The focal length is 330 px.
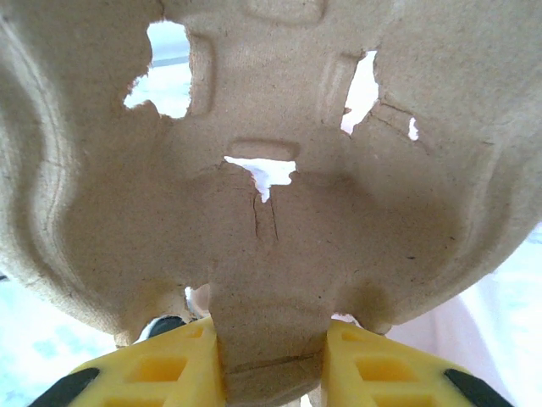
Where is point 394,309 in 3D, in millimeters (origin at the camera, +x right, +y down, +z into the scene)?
(30, 25, 81)

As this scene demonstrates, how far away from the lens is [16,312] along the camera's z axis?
0.645 metres

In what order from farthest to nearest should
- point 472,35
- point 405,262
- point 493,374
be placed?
point 493,374, point 405,262, point 472,35

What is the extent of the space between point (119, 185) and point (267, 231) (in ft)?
0.122

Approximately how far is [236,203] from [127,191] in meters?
0.029

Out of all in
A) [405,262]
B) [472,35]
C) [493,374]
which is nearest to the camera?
[472,35]

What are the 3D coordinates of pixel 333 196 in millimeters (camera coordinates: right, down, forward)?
(18, -3, 96)

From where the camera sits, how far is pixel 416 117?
0.075 meters

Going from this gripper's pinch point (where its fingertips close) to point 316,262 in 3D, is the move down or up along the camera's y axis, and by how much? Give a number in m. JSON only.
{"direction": "up", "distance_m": 0.022}

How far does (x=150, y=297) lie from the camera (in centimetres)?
8.0

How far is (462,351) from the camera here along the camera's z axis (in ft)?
1.325

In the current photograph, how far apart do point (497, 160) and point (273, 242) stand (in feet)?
0.172

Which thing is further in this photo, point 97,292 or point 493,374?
point 493,374

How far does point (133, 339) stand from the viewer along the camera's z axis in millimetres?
77

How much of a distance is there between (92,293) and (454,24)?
88 mm

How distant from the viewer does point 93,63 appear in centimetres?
5.6

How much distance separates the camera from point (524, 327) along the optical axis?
1.286 ft

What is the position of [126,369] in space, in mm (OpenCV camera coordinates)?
(-28, 32, 64)

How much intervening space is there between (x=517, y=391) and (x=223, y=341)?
1.489ft

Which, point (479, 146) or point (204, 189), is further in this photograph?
point (204, 189)

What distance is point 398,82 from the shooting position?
0.073 metres

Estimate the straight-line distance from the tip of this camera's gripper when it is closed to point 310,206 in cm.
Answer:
3.7

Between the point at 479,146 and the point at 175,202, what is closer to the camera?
the point at 479,146

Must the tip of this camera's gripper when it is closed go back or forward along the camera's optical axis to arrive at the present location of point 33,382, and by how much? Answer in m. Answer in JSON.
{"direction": "forward", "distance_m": 0.491}

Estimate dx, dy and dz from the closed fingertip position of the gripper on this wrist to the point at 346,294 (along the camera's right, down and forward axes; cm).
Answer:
(1.9, -1.3, -0.8)

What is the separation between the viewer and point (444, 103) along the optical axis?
6.9 centimetres

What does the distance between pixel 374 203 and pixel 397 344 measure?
36mm
